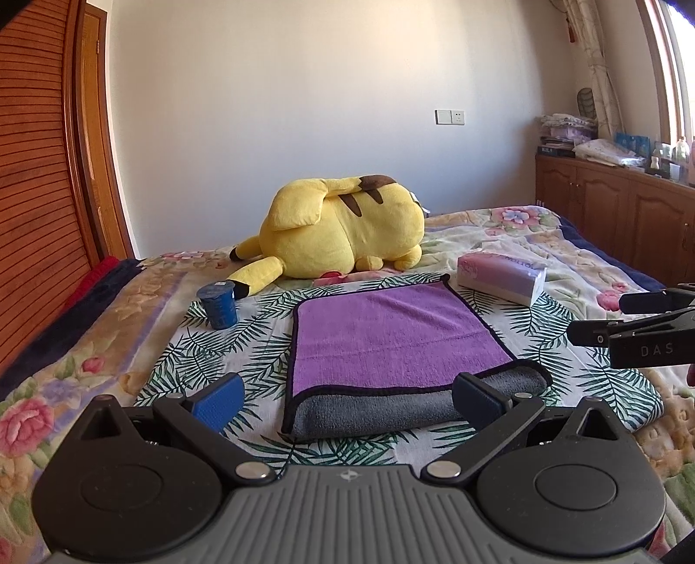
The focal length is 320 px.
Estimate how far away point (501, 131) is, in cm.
155.5
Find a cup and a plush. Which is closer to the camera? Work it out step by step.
Cup: pixel (218, 305), depth ≈ 49.7 cm
Plush: pixel (343, 230), depth ≈ 70.5 cm
Comparison: 49.7 < 70.5
Closer to the camera: cup
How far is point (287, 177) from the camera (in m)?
1.60
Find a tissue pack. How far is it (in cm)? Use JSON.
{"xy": [504, 278], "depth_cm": 51.1}
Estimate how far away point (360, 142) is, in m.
1.55
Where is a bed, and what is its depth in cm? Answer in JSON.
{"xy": [578, 269], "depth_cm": 65.1}
